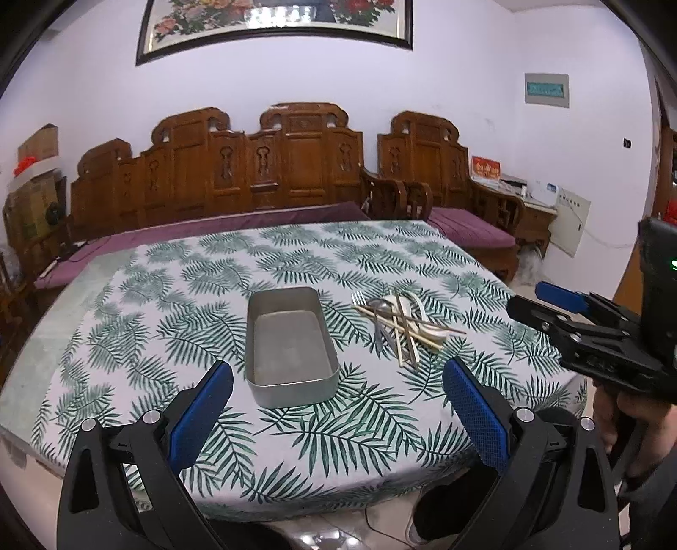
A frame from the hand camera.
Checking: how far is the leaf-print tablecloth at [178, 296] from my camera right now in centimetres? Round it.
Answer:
51 cm.
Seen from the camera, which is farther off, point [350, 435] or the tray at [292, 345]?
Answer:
The tray at [292, 345].
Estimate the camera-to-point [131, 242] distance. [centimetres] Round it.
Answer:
108 cm.
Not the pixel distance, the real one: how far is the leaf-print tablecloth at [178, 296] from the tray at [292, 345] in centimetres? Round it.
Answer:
32 cm.
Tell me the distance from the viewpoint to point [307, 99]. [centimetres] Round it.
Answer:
125 cm.
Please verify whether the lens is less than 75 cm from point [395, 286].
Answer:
Yes.
